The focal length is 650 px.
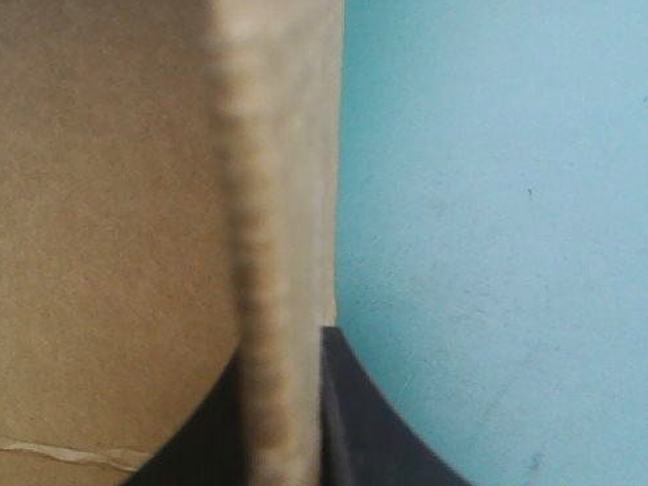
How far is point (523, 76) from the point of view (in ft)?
1.311

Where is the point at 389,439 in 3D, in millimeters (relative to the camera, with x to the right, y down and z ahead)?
(8, 25, 85)

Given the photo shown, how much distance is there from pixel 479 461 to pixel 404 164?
0.169m

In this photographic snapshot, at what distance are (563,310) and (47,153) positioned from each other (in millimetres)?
278

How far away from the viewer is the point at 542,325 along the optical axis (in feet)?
1.182

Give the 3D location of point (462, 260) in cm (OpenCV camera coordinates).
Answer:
(7.8, 1.0, 37.5)

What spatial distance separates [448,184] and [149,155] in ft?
0.768

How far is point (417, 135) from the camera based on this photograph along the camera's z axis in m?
0.399

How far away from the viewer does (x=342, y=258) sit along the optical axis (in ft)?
1.264

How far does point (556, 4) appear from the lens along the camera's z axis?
0.411 metres

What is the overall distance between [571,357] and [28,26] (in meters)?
0.301

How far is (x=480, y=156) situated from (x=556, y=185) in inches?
1.77

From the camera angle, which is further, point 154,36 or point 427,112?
point 427,112

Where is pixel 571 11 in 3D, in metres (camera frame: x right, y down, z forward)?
(0.153, -0.145, 0.408)

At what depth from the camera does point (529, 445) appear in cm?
34.5

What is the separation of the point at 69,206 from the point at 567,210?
280mm

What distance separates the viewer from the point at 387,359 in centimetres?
36.6

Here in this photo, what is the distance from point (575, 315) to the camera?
35.9 cm

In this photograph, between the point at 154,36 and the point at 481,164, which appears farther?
the point at 481,164

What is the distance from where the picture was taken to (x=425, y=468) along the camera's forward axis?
79 mm

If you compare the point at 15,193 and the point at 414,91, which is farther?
the point at 414,91
